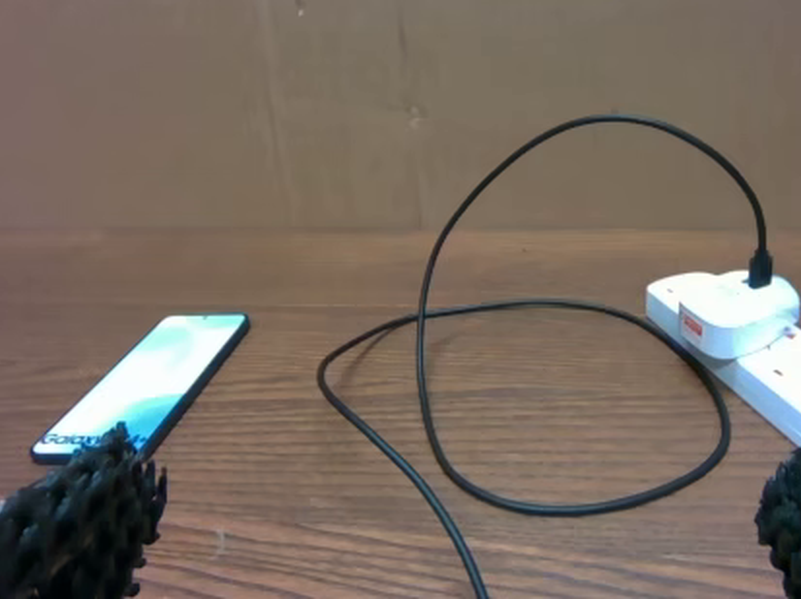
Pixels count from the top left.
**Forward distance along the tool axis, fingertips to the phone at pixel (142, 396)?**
~26.4 centimetres

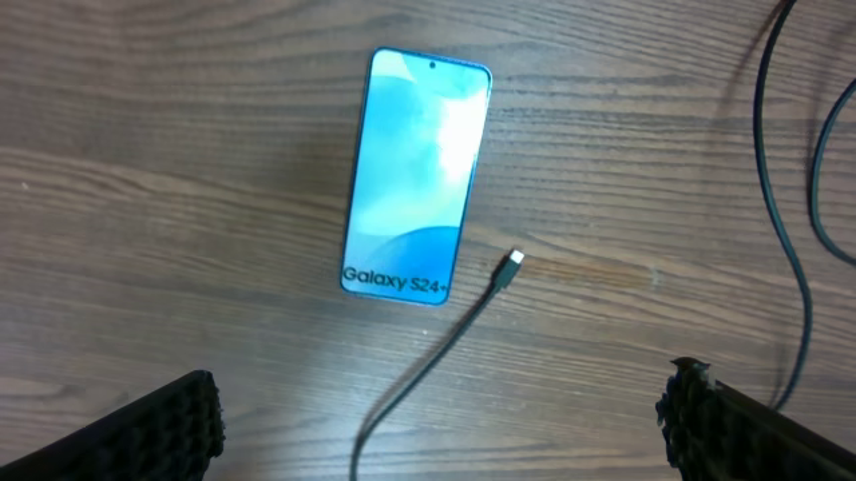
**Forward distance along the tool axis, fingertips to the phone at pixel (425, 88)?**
~20.7 centimetres

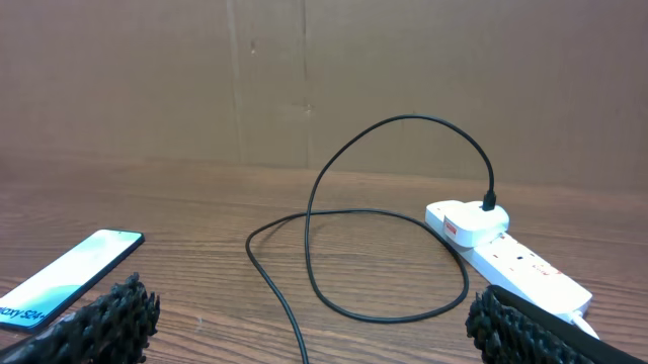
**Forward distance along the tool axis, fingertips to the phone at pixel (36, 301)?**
~18.1 centimetres

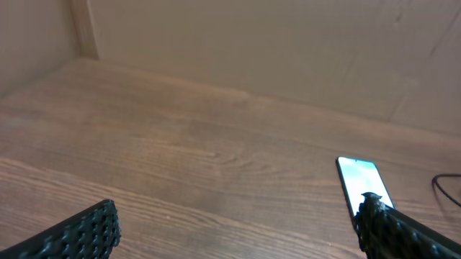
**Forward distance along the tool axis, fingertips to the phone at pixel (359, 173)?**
~27.6 centimetres

